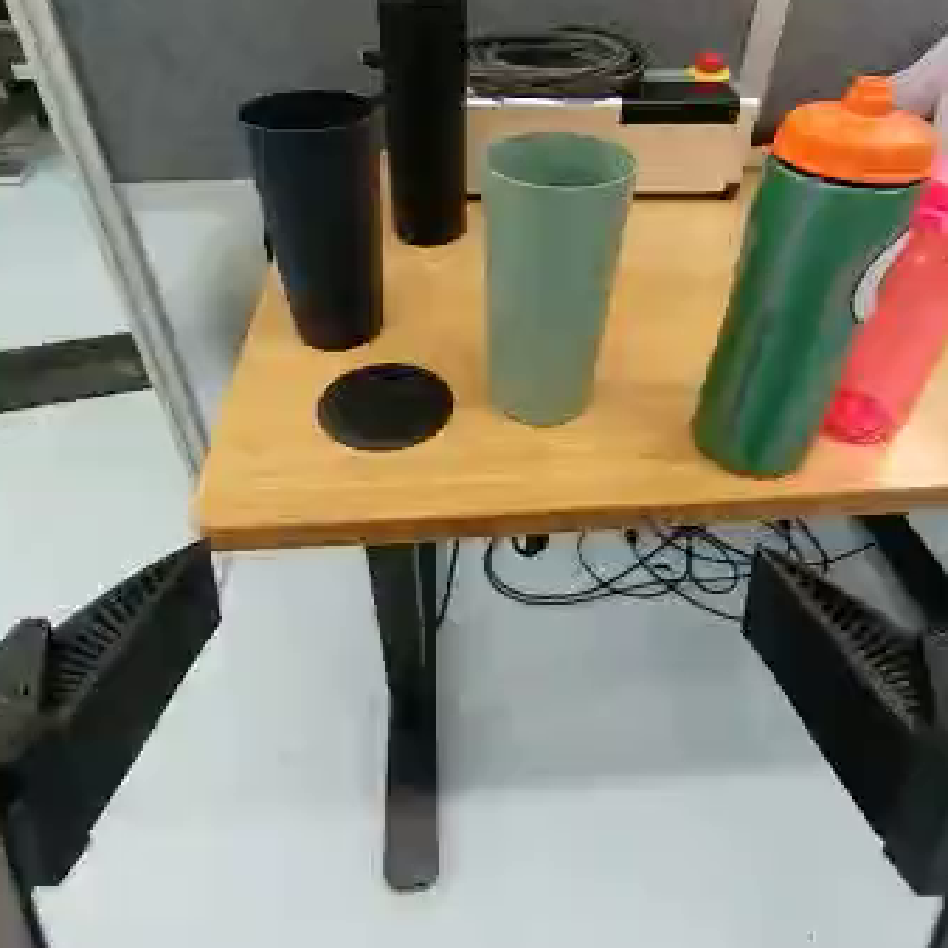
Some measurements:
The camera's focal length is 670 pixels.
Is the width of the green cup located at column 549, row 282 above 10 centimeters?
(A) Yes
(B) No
(B) No
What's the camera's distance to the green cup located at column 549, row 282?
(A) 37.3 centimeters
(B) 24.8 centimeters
(A) 37.3 centimeters
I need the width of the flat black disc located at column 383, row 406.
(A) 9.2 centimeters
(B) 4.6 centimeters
(A) 9.2 centimeters
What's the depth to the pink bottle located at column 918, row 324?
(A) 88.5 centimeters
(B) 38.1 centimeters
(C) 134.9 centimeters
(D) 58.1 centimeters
(B) 38.1 centimeters
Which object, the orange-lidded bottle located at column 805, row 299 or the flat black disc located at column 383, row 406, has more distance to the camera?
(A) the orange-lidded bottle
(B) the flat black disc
(B) the flat black disc
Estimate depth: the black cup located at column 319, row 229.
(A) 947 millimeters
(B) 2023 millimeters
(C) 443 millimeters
(C) 443 millimeters
